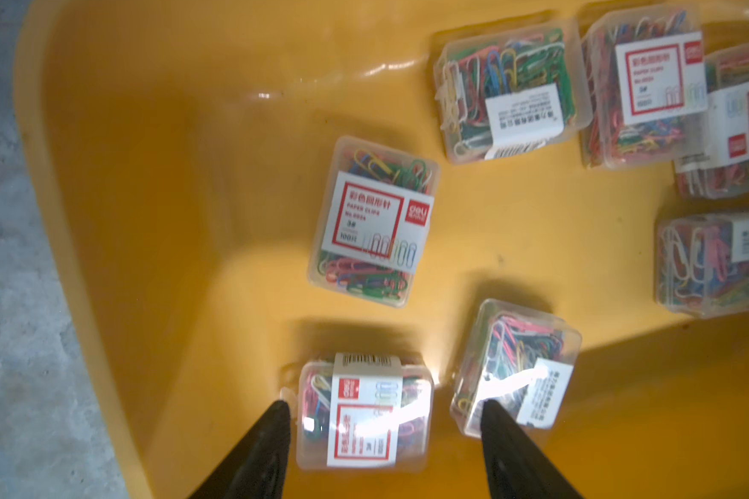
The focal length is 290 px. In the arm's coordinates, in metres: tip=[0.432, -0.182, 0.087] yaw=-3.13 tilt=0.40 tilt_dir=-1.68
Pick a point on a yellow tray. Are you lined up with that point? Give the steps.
Yellow tray: pixel (191, 96)
Going straight down, the gripper lands at: (377, 330)
Offset right in the image ≈ -0.088 m
Offset up in the image ≈ 0.114 m
Image right, in the arm's axes = (cos(yaw), sin(yaw)) = (cos(-3.13), sin(-3.13)) = (-1.000, -0.012)
Image up, in the arm's axes = (-sin(yaw), cos(yaw)) = (0.012, -1.000)
Move = offset right × image right + offset up × image up = -0.088 × (-1.000, -0.012) + 0.114 × (0.012, -1.000) = (0.089, -0.113) m
Target = tip + move = (0.432, -0.182) + (0.089, -0.113) = (0.521, -0.295) m
Distance to move = √(0.089² + (-0.113)²) = 0.144 m
Lined up (within 0.02 m)? 0.144 ≥ 0.02, so no
